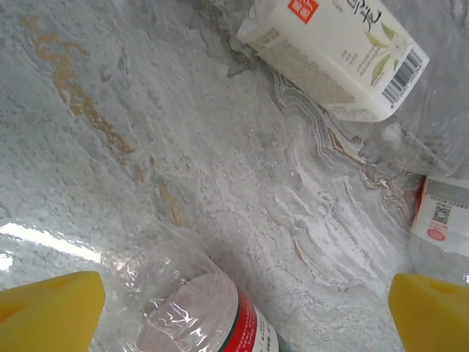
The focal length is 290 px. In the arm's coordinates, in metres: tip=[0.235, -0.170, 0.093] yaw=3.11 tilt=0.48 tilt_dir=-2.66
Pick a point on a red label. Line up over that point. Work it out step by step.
Red label: at (303, 10)
Going straight down, the gripper lands at: (183, 209)
Offset right in the image ≈ 0.042 m
Offset up in the image ≈ 0.095 m
Image right, in the arm's axes = (cos(yaw), sin(yaw)) = (cos(3.11), sin(3.11)) = (-1.000, 0.032)
Image up, in the arm's axes = (-sin(yaw), cos(yaw)) = (-0.032, -1.000)
Move = offset right × image right + offset up × image up = 0.042 × (-1.000, 0.032) + 0.095 × (-0.032, -1.000) = (-0.045, -0.094) m
Target = tip + move = (0.235, -0.170) + (-0.045, -0.094) = (0.190, -0.264) m
Distance to move = √((-0.045)² + (-0.094)²) = 0.104 m
Lined up before the move (within 0.02 m)? 0.104 ≥ 0.02, so no
